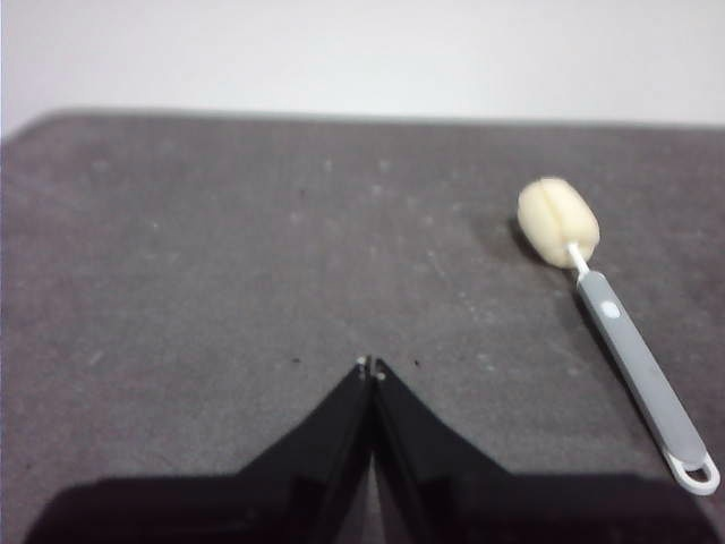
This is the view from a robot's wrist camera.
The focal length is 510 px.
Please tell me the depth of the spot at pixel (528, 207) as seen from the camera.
16.5 inches
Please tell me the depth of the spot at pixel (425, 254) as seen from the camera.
16.4 inches
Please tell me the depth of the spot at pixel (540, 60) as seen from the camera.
27.7 inches
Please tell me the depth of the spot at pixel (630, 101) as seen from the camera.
29.3 inches
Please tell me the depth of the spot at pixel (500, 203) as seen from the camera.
20.1 inches
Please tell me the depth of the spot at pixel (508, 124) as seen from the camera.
29.2 inches
